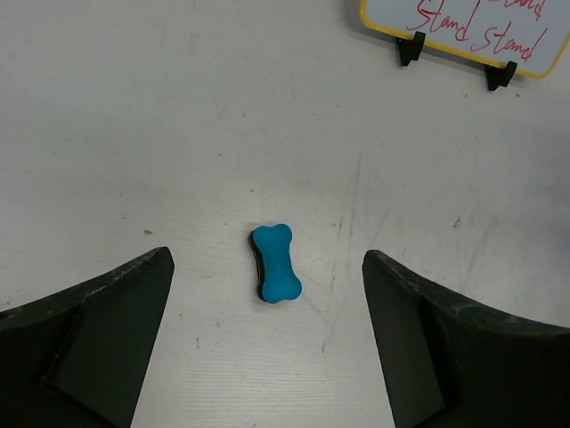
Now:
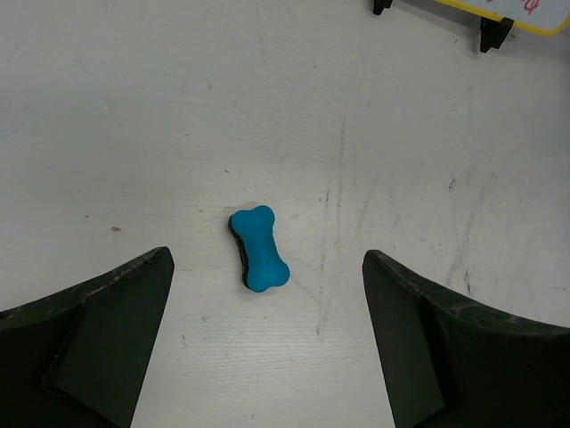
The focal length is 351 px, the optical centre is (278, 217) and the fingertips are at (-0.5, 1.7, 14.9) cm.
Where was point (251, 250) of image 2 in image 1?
[268, 263]
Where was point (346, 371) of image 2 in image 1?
[348, 391]
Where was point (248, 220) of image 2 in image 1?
[267, 236]
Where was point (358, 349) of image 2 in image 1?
[360, 370]
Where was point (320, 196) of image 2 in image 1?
[334, 222]
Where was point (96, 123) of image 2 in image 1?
[142, 138]
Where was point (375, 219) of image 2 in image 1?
[383, 248]
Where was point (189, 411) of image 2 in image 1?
[195, 412]
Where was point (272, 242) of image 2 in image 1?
[287, 259]
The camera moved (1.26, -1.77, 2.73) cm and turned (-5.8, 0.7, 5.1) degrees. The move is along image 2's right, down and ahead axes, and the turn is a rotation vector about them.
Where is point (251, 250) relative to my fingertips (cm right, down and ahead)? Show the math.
Same point in image 1: (268, 263)
Lens distortion: small
Without the rotation = (268, 263) rotated by (5.8, -0.7, -5.1) degrees = (266, 228)
Parallax in y = 228 - 250 = -22 px
Pixels from centre = 228 - 217 = 11 px
Depth = (focal length · move down - pixels from centre · move ahead) / parallax = (351 · (-1.77) - 11 · 2.73) / (-22) = (-621.27 - 30.03) / (-22) = -651.3 / (-22) = 29.6 cm
Right of the camera = (x - centre x) · depth / focal length = (251 - 278) · 29.6 / 351 = -2.3 cm
Down from the camera = (y - centre y) · depth / focal length = (250 - 217) · 29.6 / 351 = 2.8 cm
Offset = (right, down, depth) - fingertips = (-2.3, 2.8, 29.6) - (-0.5, 1.7, 14.9) = (-1.8, 1.1, 14.7) cm
Would closing now pinch that exact spot? no
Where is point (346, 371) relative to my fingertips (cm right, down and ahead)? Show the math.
Same point in image 1: (348, 391)
Lens distortion: small
Without the rotation = (348, 391) rotated by (5.8, -0.7, -5.1) degrees = (354, 342)
Parallax in y = 342 - 371 = -29 px
Pixels from centre = 342 - 217 = 125 px
Depth = (focal length · move down - pixels from centre · move ahead) / parallax = (351 · (-1.77) - 125 · 2.73) / (-29) = (-621.27 - 341.25) / (-29) = -962.52 / (-29) = 33.2 cm
Right of the camera = (x - centre x) · depth / focal length = (346 - 278) · 33.2 / 351 = 6.4 cm
Down from the camera = (y - centre y) · depth / focal length = (371 - 217) · 33.2 / 351 = 14.6 cm
Offset = (right, down, depth) - fingertips = (6.4, 14.6, 33.2) - (-0.5, 1.7, 14.9) = (6.9, 12.9, 18.3) cm
Would closing now pinch that exact spot? no
